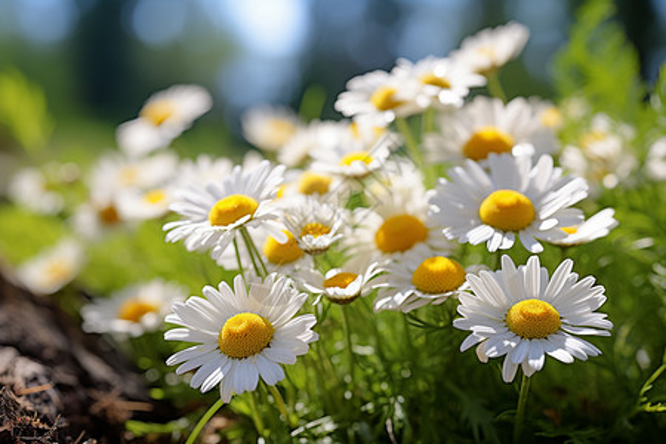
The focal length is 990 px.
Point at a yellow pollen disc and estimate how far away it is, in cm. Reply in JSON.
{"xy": [506, 210], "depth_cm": 26.2}
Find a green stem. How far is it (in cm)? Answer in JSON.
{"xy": [409, 141], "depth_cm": 31.4}
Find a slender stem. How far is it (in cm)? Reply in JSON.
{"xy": [348, 338], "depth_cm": 26.8}
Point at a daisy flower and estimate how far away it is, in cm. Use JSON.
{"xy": [508, 202], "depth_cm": 26.3}
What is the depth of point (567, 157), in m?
0.362
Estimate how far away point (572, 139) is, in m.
0.368
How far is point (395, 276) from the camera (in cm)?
26.3
